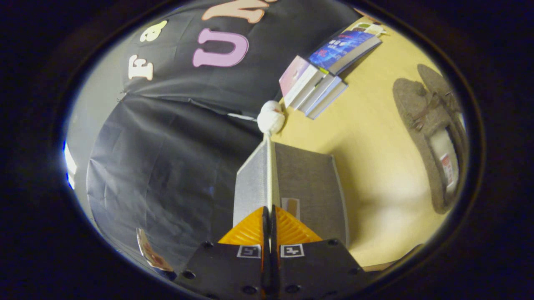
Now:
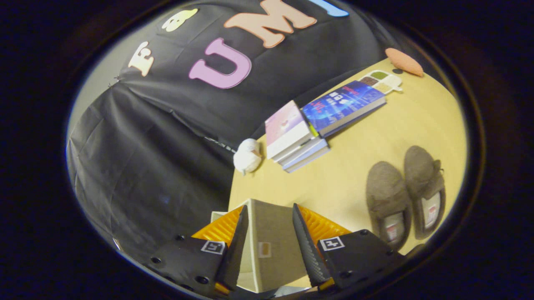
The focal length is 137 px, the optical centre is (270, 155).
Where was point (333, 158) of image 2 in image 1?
[353, 92]
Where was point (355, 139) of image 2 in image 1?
[367, 71]
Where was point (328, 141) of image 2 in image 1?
[343, 78]
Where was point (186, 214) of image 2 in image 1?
[223, 190]
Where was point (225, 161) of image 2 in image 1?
[253, 131]
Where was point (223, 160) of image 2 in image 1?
[251, 131]
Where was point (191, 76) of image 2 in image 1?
[195, 64]
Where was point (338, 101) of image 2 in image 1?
[337, 45]
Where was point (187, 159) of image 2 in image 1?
[215, 137]
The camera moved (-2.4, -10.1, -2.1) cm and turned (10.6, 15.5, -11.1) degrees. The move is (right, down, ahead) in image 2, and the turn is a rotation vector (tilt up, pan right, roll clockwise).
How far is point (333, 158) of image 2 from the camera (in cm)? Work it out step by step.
Match in image 1: (353, 92)
Lens distortion: too large to triangulate
Estimated depth ≈ 36.6 cm
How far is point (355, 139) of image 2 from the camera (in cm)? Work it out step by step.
Match in image 1: (367, 71)
Lens distortion: too large to triangulate
Estimated depth ≈ 33.7 cm
